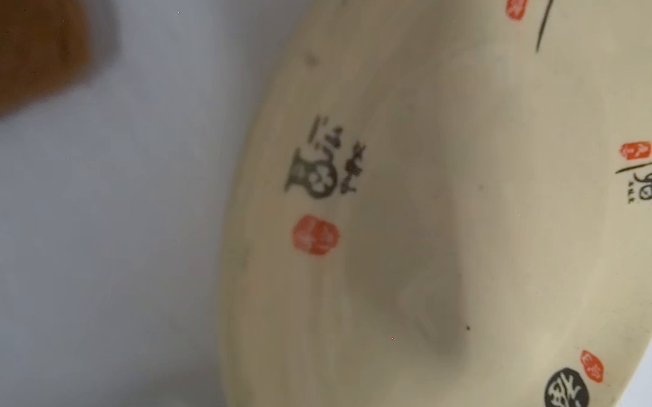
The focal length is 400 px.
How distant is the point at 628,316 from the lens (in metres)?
0.123

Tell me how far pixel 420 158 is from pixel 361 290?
30 millimetres

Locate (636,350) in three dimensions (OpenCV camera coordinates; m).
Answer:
(0.110, 0.048, 0.123)

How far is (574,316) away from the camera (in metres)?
0.119

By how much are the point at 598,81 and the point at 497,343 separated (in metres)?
0.073

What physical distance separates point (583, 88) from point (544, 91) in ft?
0.049

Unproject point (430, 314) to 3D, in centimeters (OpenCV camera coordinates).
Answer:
(2.6, 2.6, 9.7)

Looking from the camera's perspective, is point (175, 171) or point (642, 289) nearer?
point (175, 171)

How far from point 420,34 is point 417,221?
0.036 meters

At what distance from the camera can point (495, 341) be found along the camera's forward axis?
0.107m

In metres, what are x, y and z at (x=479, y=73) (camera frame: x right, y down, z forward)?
(0.035, -0.027, 0.089)

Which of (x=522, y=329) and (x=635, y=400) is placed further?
(x=635, y=400)

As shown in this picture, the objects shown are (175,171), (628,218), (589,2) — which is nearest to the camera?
(175,171)

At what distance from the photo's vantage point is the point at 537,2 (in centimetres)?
8.7

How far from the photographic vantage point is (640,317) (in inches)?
4.86

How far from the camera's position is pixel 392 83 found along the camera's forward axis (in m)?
0.080

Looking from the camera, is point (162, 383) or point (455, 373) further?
point (455, 373)

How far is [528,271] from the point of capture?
108mm

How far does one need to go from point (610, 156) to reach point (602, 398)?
76mm

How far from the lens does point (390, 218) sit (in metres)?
0.087

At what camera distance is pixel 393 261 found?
0.089m

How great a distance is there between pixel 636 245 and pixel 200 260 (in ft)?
0.440

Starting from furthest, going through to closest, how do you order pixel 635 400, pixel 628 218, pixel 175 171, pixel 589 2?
pixel 635 400 → pixel 628 218 → pixel 589 2 → pixel 175 171
